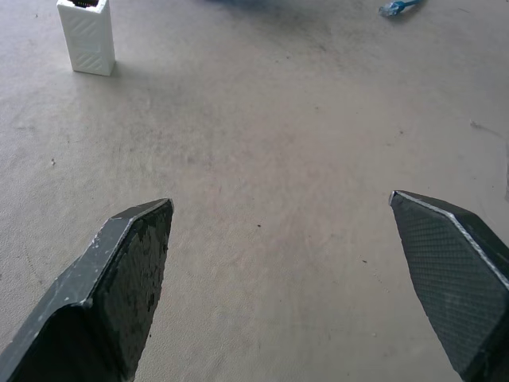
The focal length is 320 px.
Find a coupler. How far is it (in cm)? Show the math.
Pixel: (88, 36)
Endpoints: (65, 40), (112, 35)
Size in the image = sqrt((112 - 65)^2 + (40 - 35)^2) = 47 px
Real size: about 2.3 cm
Distance = focal length * real size / size in the image = 320 * 2.3 / 47 = 15.7 cm
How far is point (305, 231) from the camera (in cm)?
14.8
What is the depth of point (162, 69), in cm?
18.8
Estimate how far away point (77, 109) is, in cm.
15.8
